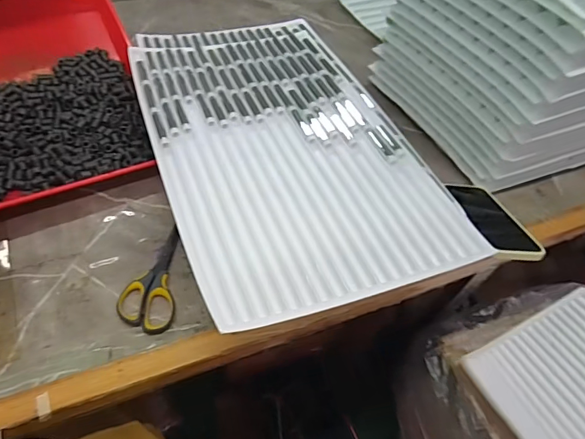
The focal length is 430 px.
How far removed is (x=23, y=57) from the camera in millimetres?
658

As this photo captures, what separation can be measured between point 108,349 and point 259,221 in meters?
0.21

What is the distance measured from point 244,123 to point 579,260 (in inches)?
55.71

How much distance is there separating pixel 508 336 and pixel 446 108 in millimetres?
398

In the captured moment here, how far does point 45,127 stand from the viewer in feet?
1.91

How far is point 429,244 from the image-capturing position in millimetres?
511

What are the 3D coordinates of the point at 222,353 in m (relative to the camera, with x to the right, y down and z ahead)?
(-0.073, 0.137, 0.448)

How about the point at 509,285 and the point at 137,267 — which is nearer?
the point at 137,267

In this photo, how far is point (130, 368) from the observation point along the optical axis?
418mm

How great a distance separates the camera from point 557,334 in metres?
0.79

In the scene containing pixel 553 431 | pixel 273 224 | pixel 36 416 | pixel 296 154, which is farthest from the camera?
pixel 553 431

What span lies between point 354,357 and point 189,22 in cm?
81.8

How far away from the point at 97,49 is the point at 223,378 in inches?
30.92

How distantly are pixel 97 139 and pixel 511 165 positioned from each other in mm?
587

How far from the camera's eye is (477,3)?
1.909 feet

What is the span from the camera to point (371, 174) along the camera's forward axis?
571mm

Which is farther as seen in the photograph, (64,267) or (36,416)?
(64,267)

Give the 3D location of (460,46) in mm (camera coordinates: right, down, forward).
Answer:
(234, -245, 627)

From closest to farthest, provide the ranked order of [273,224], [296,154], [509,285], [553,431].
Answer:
[273,224], [296,154], [553,431], [509,285]

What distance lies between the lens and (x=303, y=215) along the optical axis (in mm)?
509

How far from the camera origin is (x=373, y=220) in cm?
52.3

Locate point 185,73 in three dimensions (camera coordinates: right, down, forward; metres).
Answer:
(-0.165, -0.224, 0.636)

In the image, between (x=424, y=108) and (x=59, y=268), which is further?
(x=424, y=108)
